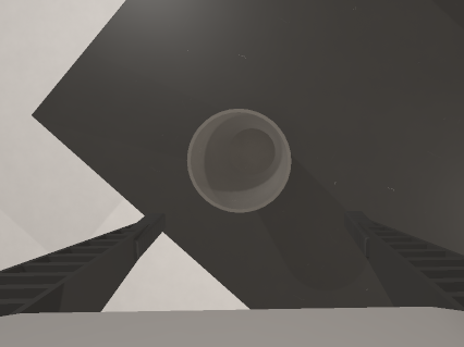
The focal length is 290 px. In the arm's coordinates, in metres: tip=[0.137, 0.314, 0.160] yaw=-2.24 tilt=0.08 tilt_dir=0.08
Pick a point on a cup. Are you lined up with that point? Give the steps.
Cup: at (239, 160)
Spot straight below the gripper: (271, 166)
Offset right in the picture ≈ -0.039 m
Offset up in the picture ≈ 0.006 m
Picture right, in the arm's axes = (cos(yaw), sin(yaw)) = (cos(-2.24), sin(-2.24)) = (-0.620, -0.784)
Picture up, in the arm's axes = (-sin(yaw), cos(yaw)) = (0.784, -0.620)
Move = offset right × picture right + offset up × picture up = -0.039 × (-0.620, -0.784) + 0.006 × (0.784, -0.620) = (0.029, 0.027) m
New position = tip + move = (0.137, 0.314) + (0.029, 0.027) = (0.166, 0.341) m
Distance to move = √(0.029² + 0.027²) = 0.040 m
Lined up (within 0.02 m)? 0.040 ≥ 0.02, so no
